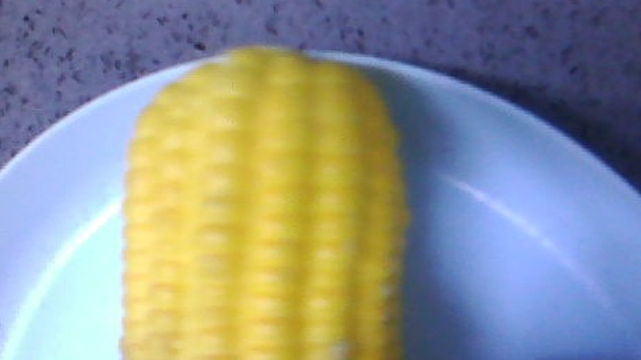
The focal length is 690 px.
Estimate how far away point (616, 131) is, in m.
0.135
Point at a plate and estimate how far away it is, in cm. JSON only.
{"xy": [550, 288], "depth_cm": 13.3}
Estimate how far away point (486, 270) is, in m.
0.138
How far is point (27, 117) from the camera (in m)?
0.174
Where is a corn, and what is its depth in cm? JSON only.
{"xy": [266, 211], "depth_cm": 10.4}
